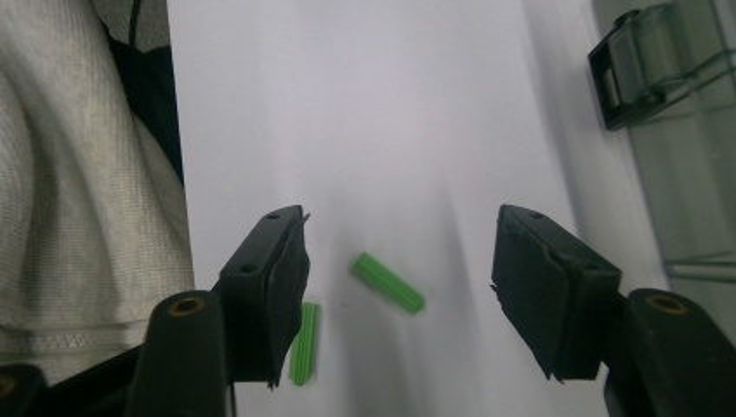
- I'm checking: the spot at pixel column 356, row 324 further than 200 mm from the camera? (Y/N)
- N
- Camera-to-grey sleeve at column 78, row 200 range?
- Looking through the camera, the grey sleeve at column 78, row 200 is about 171 mm away.
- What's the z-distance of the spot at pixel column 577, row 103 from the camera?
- Looking through the camera, the spot at pixel column 577, row 103 is about 127 mm away.
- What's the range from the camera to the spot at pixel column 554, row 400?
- From the look of it, the spot at pixel column 554, row 400 is 117 mm from the camera.
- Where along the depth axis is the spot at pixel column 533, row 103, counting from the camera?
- In camera coordinates, the spot at pixel column 533, row 103 has a depth of 128 mm.
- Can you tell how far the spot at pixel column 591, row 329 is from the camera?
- The camera's distance to the spot at pixel column 591, row 329 comes out to 62 mm.
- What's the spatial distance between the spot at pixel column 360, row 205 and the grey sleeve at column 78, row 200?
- The Euclidean distance from the spot at pixel column 360, row 205 to the grey sleeve at column 78, row 200 measures 136 mm.
